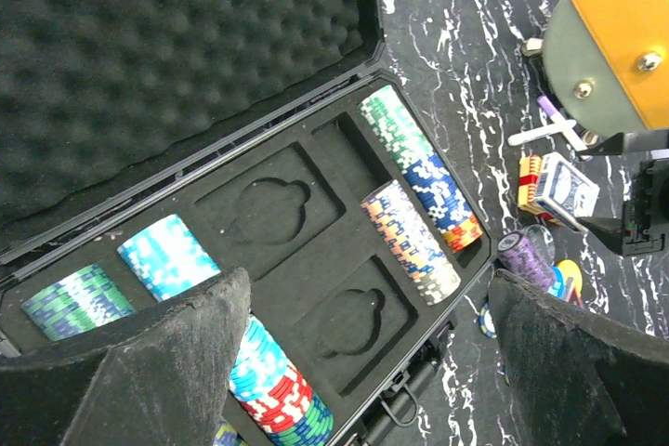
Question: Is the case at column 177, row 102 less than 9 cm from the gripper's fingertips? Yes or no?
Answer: no

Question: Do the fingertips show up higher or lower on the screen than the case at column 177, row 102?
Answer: lower

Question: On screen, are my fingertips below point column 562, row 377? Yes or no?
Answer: no

